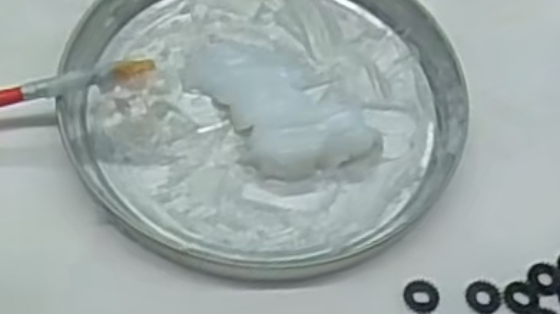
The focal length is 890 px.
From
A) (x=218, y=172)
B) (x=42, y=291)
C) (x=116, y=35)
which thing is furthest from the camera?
(x=116, y=35)

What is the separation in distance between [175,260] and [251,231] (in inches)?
1.00

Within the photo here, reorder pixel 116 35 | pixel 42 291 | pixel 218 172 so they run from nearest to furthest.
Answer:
1. pixel 42 291
2. pixel 218 172
3. pixel 116 35

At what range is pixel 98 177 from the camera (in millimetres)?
279

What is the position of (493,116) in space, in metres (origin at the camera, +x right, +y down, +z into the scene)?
(0.073, -0.014, 0.308)

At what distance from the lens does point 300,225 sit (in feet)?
0.906

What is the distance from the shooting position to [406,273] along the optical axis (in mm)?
269

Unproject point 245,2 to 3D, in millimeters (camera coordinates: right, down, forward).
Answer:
(-13, -56, 326)

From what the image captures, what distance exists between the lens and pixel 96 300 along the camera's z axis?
256 millimetres

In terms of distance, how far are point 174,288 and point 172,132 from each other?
0.058 m

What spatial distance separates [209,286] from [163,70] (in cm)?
8.4

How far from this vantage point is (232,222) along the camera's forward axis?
10.84 inches

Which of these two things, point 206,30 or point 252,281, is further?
point 206,30

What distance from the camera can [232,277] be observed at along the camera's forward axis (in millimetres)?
264

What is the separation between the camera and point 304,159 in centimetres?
28.3

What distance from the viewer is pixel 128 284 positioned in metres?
0.259

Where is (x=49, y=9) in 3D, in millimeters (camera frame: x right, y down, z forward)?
(-83, -53, 321)

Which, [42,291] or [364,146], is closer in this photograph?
[42,291]

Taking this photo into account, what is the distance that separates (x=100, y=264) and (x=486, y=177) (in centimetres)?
12.7

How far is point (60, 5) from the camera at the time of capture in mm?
322

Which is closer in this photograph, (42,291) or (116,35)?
(42,291)

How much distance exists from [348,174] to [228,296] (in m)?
0.059

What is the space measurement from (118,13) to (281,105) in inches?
2.83
